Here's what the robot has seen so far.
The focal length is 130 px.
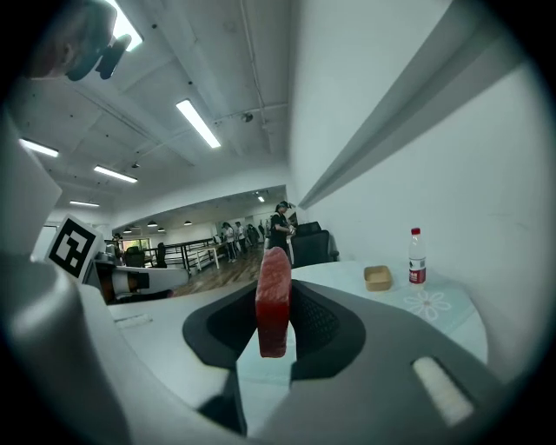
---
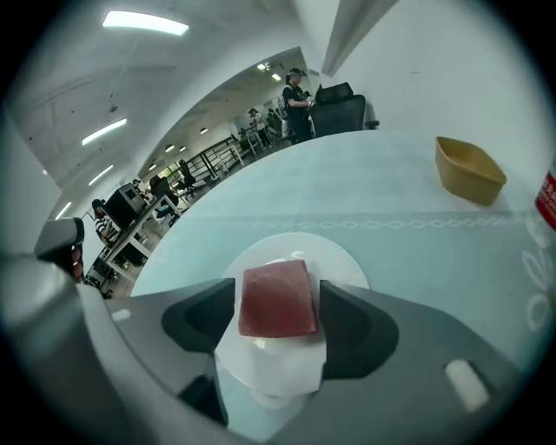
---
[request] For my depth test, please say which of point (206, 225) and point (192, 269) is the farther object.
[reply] Point (206, 225)
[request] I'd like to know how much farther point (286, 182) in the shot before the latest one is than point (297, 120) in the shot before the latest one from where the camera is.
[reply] 180 cm
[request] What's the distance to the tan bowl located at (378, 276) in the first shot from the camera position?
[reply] 50 cm
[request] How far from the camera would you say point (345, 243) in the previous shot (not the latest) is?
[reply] 129 cm
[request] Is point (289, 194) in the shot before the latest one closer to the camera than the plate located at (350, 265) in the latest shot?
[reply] Nope
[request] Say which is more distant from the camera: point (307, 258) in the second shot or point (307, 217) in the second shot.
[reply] Point (307, 217) in the second shot
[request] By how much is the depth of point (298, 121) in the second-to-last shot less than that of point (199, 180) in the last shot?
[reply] 216 cm
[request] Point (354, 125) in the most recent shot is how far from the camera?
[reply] 87 cm
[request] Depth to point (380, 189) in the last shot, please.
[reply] 17 cm
